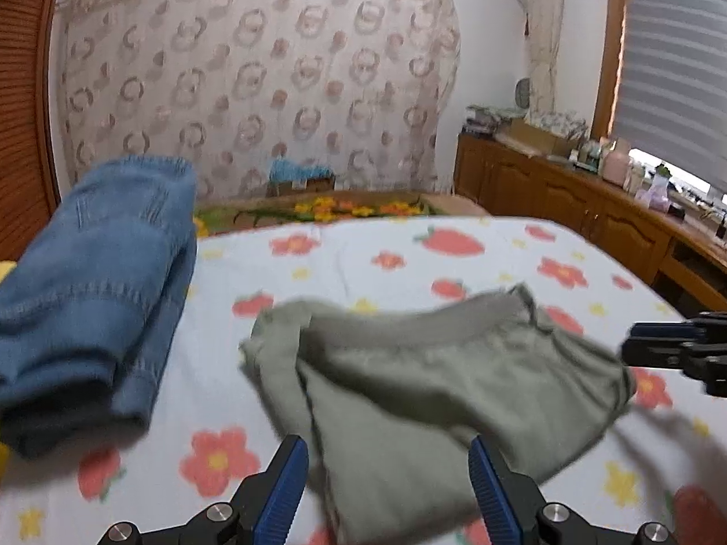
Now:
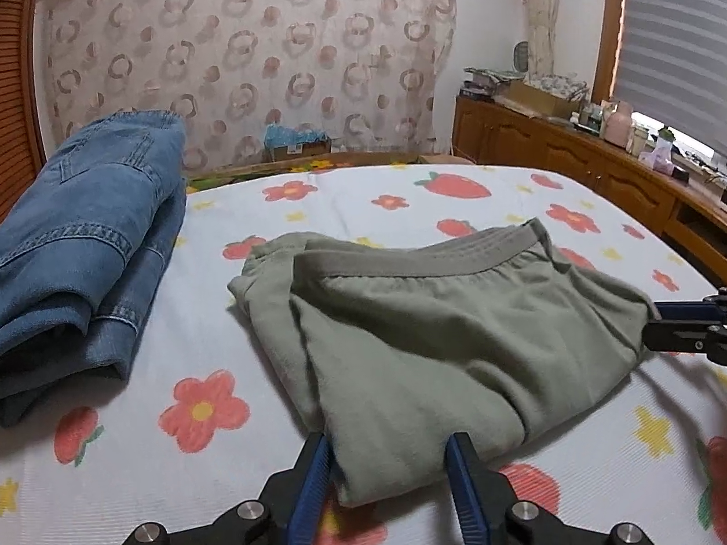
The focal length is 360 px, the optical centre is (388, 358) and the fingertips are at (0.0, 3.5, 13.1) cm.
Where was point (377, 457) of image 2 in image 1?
[370, 507]
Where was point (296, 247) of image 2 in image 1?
[302, 316]
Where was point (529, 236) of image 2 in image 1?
[515, 303]
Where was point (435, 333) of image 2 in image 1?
[423, 402]
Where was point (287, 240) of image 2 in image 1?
[293, 307]
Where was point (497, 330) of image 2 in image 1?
[479, 399]
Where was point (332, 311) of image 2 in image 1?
[334, 379]
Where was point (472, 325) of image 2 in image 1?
[456, 397]
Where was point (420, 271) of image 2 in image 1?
[413, 341]
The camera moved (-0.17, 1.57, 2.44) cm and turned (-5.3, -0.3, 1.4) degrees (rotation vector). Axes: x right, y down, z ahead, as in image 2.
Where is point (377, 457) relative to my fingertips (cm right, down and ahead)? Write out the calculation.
In image 1: (370, 507)
Lens distortion: too large to triangulate
Depth by eye ≈ 11.7 cm
Right of the camera = (x − centre x) × depth / focal length = (377 − 388) × 11.7 / 360 = -0.4 cm
Down from the camera = (y − centre y) × depth / focal length = (457 − 358) × 11.7 / 360 = 3.2 cm
From the fingertips = (right, down, depth) − fingertips = (-0.4, 3.2, 11.7) − (0.0, 3.5, 13.1) = (-0.4, -0.3, -1.4) cm
Between the fingers? yes
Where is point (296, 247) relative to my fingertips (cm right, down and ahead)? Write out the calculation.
In image 1: (302, 316)
Lens distortion: too large to triangulate
Depth by eye ≈ 20.4 cm
Right of the camera ≈ -5.5 cm
Down from the camera ≈ -6.7 cm
From the fingertips = (right, down, depth) − fingertips = (-5.5, -6.7, 20.4) − (0.0, 3.5, 13.1) = (-5.5, -10.2, 7.3) cm
Between the fingers? no
